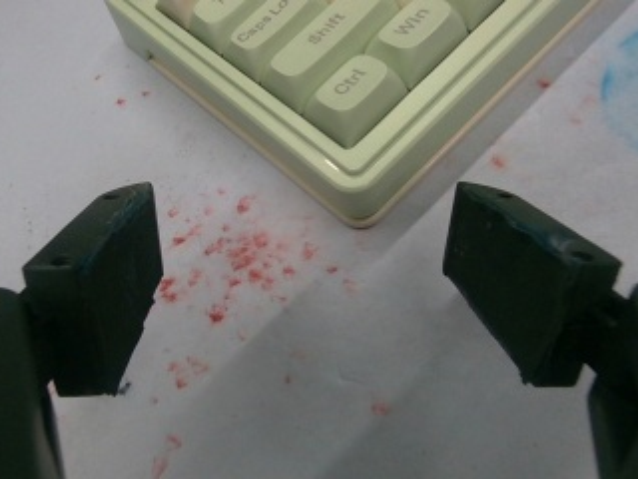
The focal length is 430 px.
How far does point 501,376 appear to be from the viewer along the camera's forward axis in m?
0.105

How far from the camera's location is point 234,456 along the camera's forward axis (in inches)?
4.34

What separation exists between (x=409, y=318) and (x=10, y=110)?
20.3 centimetres

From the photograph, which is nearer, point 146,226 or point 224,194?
point 146,226

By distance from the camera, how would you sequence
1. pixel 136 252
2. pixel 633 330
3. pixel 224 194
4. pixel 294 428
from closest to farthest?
pixel 633 330
pixel 136 252
pixel 294 428
pixel 224 194

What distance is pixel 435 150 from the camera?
0.407 ft

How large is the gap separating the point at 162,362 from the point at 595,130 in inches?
5.47

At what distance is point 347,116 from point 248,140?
0.048 m

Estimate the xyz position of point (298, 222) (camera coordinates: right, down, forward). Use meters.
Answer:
(-0.007, -0.005, 0.133)

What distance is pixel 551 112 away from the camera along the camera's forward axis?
12.9cm

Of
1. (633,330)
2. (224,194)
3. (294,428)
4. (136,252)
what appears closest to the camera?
(633,330)

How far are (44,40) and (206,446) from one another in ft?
0.700

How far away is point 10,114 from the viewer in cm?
19.0

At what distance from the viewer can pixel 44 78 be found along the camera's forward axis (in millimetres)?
195

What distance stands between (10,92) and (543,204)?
23.2 cm

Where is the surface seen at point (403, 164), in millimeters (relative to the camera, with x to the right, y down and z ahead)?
(22, -20, 116)

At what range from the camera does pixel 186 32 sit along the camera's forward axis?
0.462ft

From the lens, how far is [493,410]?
10.2 cm

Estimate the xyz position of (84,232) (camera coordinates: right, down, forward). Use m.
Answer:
(-0.044, -0.001, 0.078)

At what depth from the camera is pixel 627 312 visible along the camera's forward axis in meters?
0.073

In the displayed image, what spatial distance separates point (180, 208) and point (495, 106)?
105 millimetres

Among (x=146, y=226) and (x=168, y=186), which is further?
(x=168, y=186)

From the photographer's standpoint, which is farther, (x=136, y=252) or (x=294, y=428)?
(x=294, y=428)
